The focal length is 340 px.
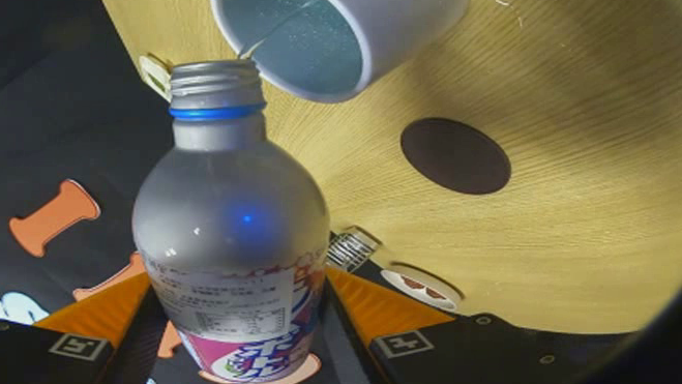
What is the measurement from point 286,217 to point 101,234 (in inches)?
24.86

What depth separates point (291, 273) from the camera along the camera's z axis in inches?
3.86

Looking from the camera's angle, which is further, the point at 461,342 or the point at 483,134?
the point at 483,134

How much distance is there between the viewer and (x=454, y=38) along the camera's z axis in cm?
14.0

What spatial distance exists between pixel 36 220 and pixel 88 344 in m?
0.657

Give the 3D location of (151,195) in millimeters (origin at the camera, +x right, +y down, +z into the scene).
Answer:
(-54, 2, 88)

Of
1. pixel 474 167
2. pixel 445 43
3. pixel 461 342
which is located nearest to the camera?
pixel 461 342

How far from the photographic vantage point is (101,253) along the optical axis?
1.755 feet

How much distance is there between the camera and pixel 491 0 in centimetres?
11.1

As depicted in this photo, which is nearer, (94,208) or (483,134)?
(483,134)

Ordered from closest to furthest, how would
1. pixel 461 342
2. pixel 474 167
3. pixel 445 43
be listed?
pixel 461 342 < pixel 445 43 < pixel 474 167

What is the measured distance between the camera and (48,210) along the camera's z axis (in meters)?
0.480

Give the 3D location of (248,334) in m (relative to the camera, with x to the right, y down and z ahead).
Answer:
(-0.027, 0.057, 0.104)

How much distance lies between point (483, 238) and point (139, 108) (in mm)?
655

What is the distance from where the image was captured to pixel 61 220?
1.621 feet

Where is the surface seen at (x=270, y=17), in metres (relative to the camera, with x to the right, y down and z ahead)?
(-0.021, -0.072, 0.106)

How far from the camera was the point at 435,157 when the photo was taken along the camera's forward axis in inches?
8.92

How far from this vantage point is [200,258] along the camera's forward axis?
85mm

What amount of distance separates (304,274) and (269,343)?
36 mm

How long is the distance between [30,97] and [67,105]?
0.096 m

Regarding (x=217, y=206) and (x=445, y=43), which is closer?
(x=217, y=206)

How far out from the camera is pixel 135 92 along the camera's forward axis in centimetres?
57.0

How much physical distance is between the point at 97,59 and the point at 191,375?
0.827 m
